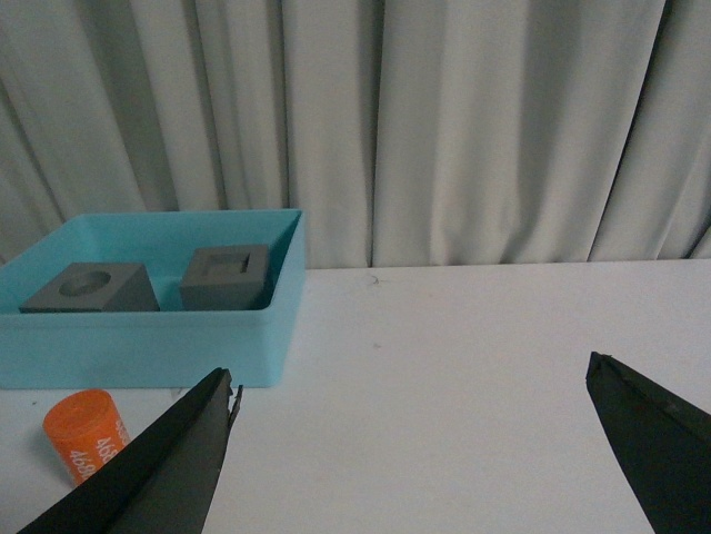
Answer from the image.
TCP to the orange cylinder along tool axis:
15.1 cm
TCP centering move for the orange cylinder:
Left: 21.3 cm, down: 19.8 cm
